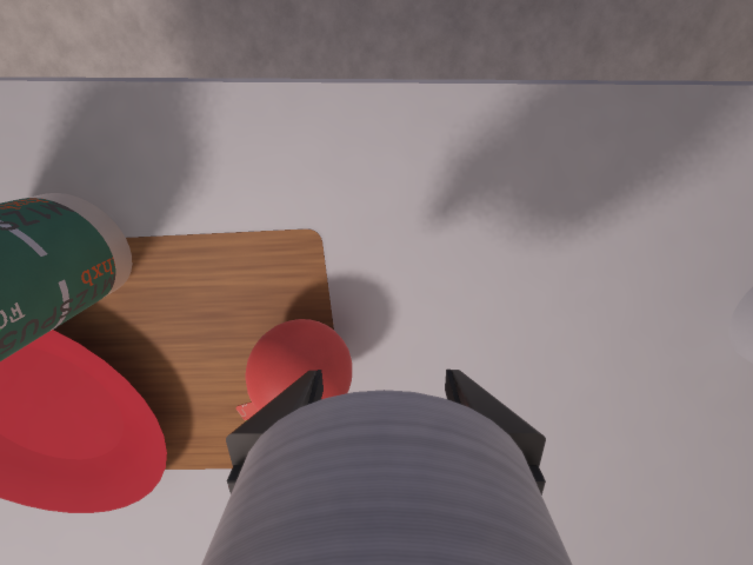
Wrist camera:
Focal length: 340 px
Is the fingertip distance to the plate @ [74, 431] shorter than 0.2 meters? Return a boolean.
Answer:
False
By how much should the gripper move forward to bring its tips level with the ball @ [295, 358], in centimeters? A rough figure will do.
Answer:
4 centimeters.
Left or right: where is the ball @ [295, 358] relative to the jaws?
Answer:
Left.
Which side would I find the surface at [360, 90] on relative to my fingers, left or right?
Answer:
Left.
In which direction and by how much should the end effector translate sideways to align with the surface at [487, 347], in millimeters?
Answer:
Right: 77 millimeters.
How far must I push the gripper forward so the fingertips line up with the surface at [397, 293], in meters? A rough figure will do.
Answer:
0.09 meters.
